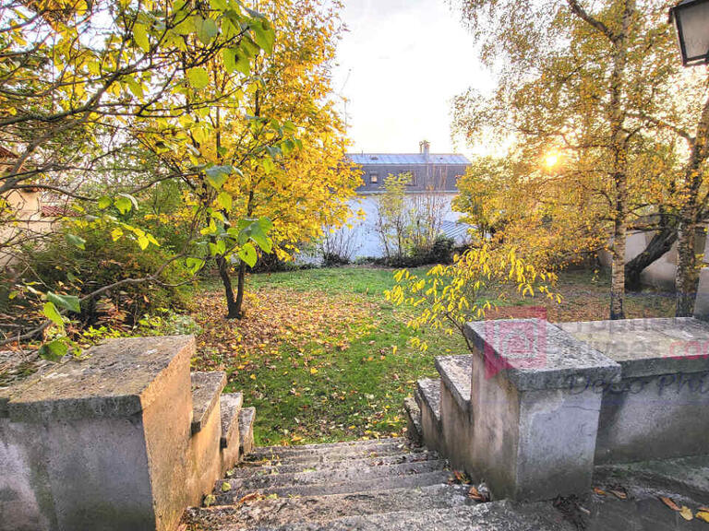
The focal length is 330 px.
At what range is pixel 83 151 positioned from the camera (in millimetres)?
2219

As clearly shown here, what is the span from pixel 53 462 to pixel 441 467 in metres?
2.24

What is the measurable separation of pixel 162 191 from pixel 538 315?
358 inches

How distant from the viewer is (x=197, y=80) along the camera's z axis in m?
1.20

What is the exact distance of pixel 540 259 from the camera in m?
6.14

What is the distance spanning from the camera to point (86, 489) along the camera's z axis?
1330mm

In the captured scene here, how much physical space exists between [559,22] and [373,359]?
22.0 ft

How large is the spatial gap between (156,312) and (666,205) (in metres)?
8.70

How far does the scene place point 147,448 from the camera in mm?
1323

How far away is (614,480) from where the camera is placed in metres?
1.59

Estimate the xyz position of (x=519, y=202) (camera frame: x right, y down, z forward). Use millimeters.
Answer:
(3137, -1204, 6336)

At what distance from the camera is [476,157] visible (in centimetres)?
1284

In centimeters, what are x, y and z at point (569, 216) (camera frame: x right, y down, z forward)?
(400, -92, 620)

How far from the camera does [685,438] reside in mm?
1712

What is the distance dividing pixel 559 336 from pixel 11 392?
8.06 ft

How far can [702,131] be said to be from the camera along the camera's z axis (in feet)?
15.9

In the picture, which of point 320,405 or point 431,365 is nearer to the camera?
point 320,405

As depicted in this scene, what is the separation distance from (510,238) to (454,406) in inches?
188

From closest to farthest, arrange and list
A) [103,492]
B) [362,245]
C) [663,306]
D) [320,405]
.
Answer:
[103,492]
[320,405]
[663,306]
[362,245]

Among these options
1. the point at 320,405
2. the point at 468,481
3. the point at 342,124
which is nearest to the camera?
the point at 468,481

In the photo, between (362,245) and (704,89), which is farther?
(362,245)

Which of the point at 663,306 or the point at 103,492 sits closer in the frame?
the point at 103,492

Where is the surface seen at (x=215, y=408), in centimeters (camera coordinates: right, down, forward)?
(-97, 101, 234)
